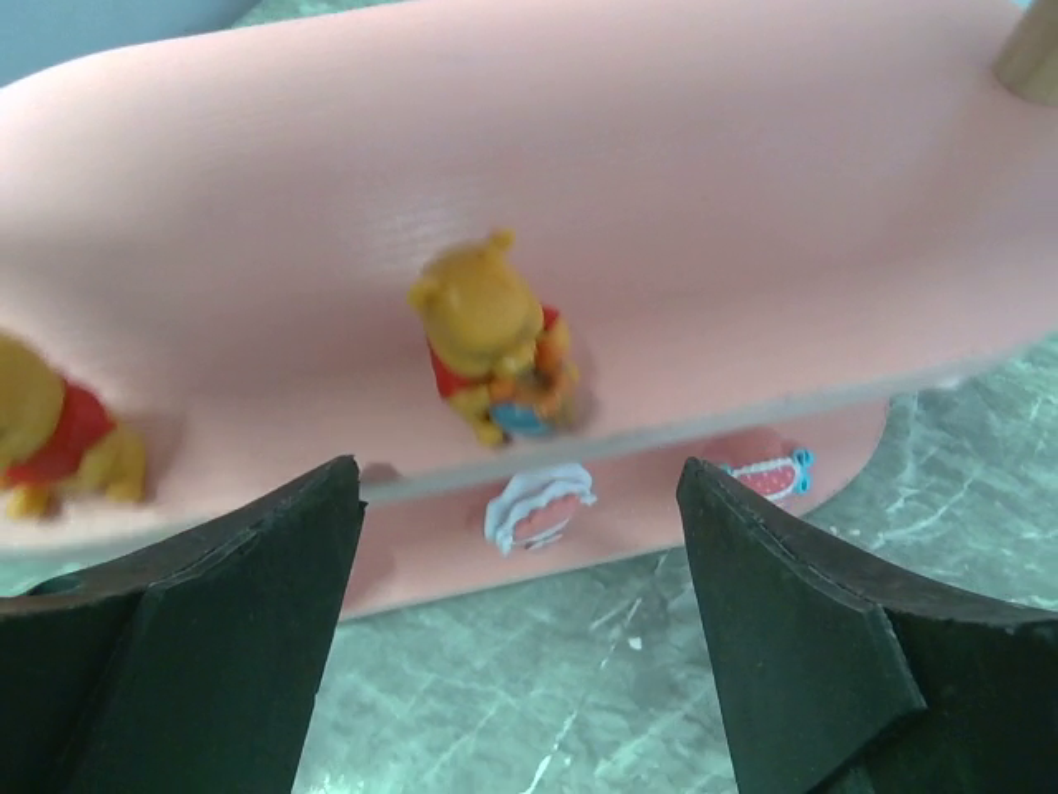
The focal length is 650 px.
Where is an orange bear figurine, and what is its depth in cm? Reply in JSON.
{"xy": [498, 343], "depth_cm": 12.4}
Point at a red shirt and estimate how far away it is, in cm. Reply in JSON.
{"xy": [83, 425], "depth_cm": 13.9}
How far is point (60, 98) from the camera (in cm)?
21.4
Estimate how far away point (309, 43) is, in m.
0.224
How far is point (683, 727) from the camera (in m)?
0.302
